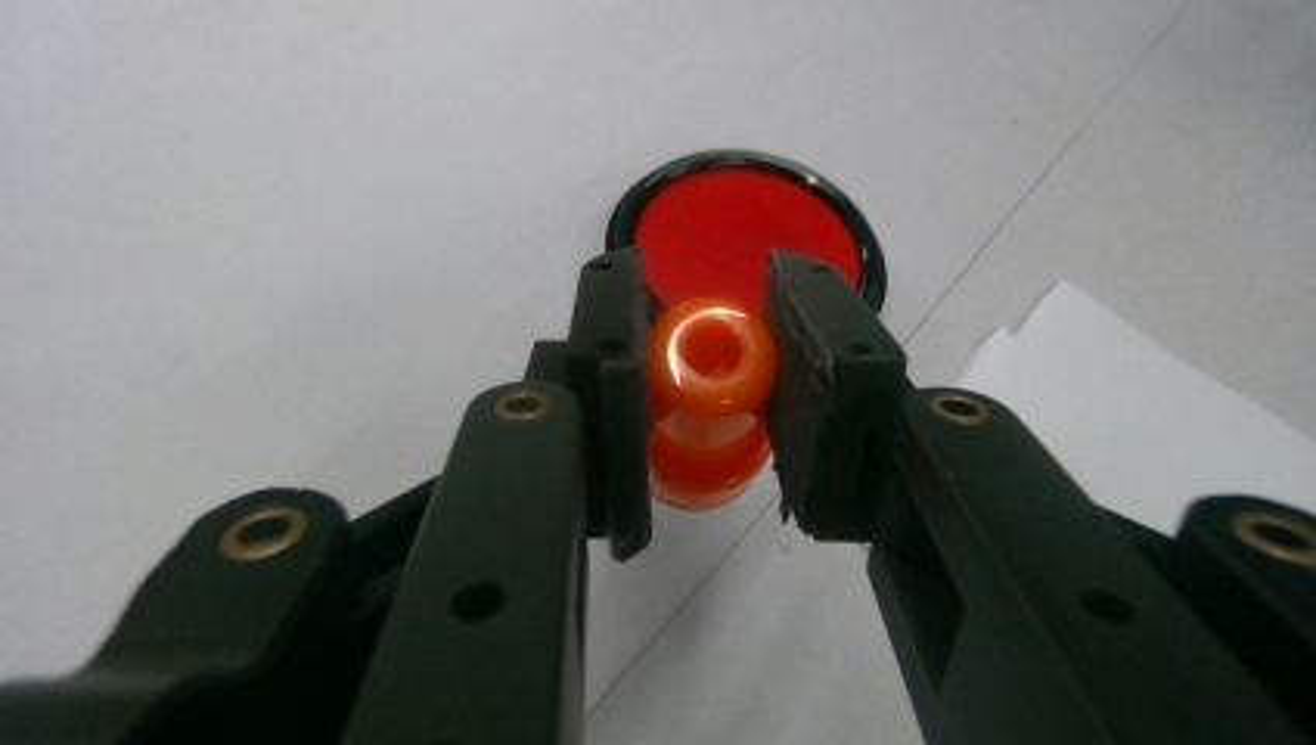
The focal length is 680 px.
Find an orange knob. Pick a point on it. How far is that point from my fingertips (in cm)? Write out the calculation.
Where the fingertips would meet: pixel (687, 343), depth ≈ 10.8 cm
Orange knob: pixel (709, 339), depth ≈ 10.4 cm
Forward = object depth - fingertip depth = 10.4 - 10.8 = -0.4 cm
Right of the fingertips ≈ 0.3 cm
Down from the fingertips ≈ 0.0 cm
Straight-line distance = sqrt(forward^2 + right^2 + down^2) = sqrt((-0.4)^2 + 0.3^2 + 0.0^2) = 0.5 cm
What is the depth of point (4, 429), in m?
0.135
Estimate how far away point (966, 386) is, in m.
0.163
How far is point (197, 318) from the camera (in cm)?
15.3
